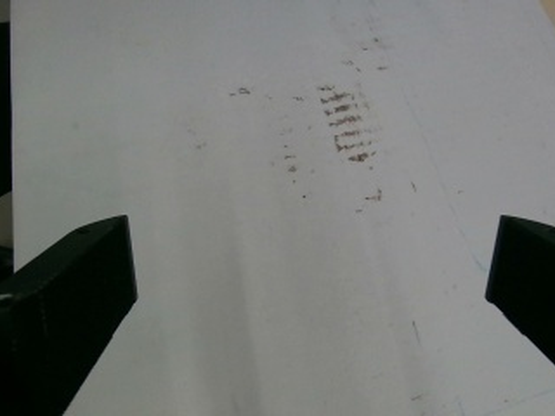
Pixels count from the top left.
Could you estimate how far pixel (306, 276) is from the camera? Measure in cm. 25.1
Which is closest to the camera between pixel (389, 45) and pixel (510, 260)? pixel (510, 260)
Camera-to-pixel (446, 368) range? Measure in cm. 24.5
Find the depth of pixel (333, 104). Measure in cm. 30.4
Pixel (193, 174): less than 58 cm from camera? Yep
